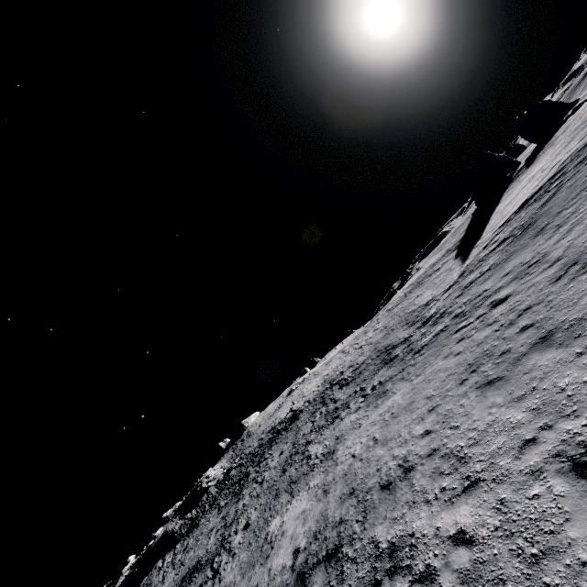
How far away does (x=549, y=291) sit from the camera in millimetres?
8469

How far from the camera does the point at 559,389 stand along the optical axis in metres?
5.52

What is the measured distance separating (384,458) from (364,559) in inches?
141

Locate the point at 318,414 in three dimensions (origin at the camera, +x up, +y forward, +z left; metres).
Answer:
(-11.66, 28.38, -2.44)

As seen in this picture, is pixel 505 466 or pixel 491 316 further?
pixel 491 316

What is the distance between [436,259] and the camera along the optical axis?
142ft

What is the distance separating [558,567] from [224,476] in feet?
169

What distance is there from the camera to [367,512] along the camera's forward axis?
27.6ft

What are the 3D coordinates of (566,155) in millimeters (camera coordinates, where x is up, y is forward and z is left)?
(8973, 19078, -17737)

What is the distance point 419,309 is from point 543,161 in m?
16.3

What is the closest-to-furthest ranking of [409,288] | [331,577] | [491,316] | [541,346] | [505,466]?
1. [505,466]
2. [541,346]
3. [331,577]
4. [491,316]
5. [409,288]

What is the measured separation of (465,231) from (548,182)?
22.4 meters

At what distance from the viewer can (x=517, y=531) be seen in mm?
4160

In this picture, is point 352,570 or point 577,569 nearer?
point 577,569

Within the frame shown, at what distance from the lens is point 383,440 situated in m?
11.3

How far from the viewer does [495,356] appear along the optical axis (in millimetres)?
8562

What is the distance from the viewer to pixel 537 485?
444 cm

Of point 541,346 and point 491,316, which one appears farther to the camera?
point 491,316

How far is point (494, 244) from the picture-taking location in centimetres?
1908

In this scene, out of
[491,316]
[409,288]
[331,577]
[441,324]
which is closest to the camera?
[331,577]

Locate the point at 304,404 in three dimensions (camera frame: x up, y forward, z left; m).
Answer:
(-14.43, 38.00, -1.48)

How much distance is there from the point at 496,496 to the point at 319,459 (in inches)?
620

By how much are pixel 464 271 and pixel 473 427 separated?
705 inches
